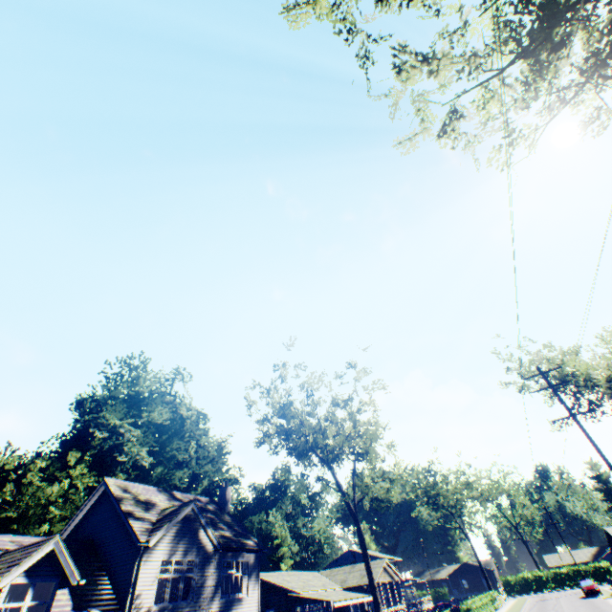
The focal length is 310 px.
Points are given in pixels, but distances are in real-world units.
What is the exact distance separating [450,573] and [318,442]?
257 feet

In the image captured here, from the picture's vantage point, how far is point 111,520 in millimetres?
19234

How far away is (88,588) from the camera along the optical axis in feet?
51.2

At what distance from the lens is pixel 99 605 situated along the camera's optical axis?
15000 mm

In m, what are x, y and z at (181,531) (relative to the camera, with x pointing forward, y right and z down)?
(18.94, -7.72, 13.94)

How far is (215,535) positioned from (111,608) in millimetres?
6210

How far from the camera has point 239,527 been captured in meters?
25.2

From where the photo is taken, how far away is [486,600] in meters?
36.8

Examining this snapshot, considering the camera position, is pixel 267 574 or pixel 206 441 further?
pixel 206 441

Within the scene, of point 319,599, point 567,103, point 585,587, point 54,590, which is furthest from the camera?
point 585,587

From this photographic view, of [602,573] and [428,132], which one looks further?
[602,573]

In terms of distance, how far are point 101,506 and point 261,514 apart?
5686cm

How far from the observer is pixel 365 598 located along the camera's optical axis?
3344 centimetres

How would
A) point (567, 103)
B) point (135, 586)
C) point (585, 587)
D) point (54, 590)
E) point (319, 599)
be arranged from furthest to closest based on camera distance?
point (585, 587) > point (319, 599) > point (135, 586) > point (54, 590) > point (567, 103)

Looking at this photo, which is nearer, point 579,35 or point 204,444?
point 579,35

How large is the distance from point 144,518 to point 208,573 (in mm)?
5368

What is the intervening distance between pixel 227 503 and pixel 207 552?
7801 millimetres

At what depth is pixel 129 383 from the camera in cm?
4644

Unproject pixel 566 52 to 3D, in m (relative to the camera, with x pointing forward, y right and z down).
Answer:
(7.62, 6.49, -6.32)

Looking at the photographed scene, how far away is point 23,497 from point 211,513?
2084 centimetres

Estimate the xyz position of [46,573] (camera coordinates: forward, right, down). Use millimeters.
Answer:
(13219, -11215, 11546)

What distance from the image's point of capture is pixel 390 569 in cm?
4194

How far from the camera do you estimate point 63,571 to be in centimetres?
1372
